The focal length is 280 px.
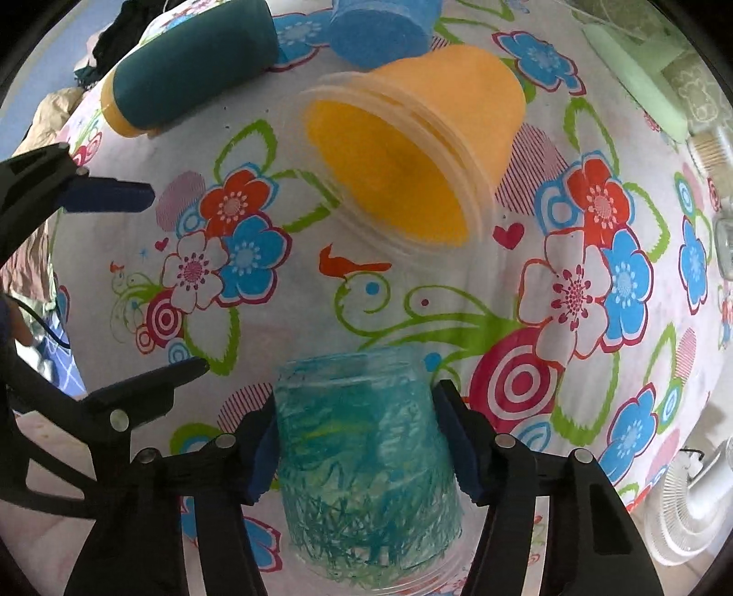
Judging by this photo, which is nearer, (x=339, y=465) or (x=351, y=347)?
(x=339, y=465)

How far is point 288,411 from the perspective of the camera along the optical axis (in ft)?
0.263

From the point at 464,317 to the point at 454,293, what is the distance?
12 mm

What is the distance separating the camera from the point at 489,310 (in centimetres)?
12.1

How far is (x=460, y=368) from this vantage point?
0.122 m

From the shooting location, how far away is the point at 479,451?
0.226ft

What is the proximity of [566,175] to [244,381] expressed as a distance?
0.676 feet

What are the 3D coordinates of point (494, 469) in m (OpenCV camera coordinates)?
(0.037, 0.044, 0.065)

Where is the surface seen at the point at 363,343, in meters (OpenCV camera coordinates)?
(-0.001, 0.013, 0.123)

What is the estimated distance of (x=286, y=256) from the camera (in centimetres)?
12.3

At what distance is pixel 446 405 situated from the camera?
92mm

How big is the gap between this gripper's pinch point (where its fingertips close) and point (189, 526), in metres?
0.173

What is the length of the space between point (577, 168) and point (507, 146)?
0.095 m

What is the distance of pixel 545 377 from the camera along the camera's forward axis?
120 millimetres

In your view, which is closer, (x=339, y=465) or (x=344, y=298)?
(x=339, y=465)

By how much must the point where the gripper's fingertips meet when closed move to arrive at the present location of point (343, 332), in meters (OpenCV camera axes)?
(-0.010, -0.028, -0.006)

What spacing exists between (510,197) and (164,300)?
0.617 ft

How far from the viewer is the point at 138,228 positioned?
12.4 centimetres

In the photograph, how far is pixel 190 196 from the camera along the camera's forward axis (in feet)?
0.403

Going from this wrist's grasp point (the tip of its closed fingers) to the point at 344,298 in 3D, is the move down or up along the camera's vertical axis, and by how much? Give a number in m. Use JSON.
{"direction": "up", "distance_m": 0.043}

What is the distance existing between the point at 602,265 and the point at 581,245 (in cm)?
2.0

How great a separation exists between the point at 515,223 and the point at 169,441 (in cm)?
22.7

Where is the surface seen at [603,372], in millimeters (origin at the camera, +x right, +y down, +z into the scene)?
(141, 35, 119)

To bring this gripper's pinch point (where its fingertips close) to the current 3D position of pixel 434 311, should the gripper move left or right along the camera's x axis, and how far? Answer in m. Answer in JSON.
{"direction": "right", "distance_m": 0.030}
